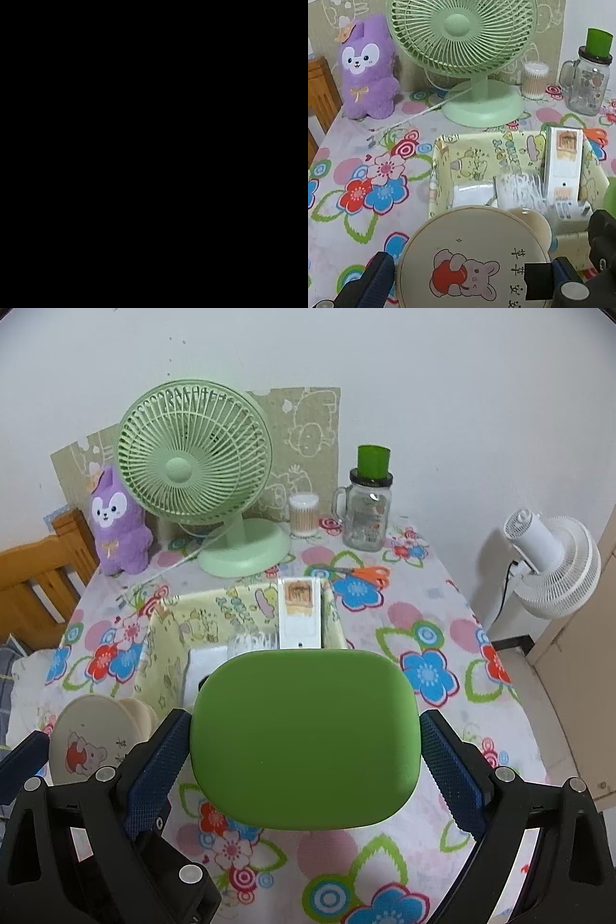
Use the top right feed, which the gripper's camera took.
The actual distance between the surface at (500, 108) and the green fan at (464, 26) is close to 21.3 centimetres.
The round cream lid at (474, 277) appears at a camera distance of 10.3 centimetres.
The camera sees the green fan at (464, 26) at a depth of 31.1 centimetres.
